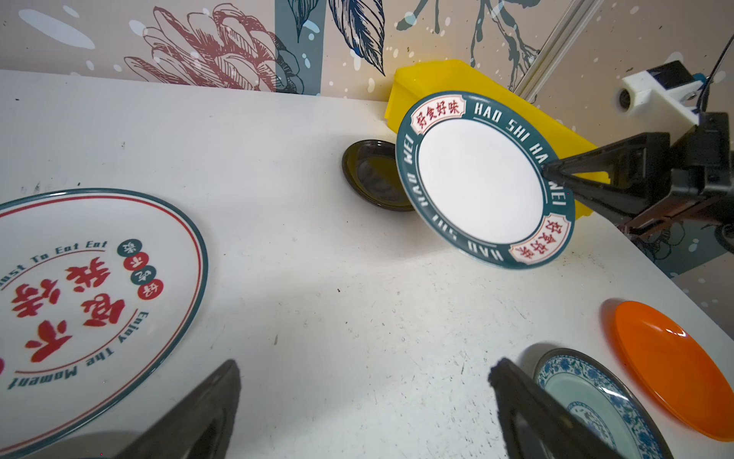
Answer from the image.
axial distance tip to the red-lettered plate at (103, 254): 13.9 cm
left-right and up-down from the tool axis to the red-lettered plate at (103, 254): left: 23.5 cm and down: 4.0 cm
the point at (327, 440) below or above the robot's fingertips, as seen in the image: below
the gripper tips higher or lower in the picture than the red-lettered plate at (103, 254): lower
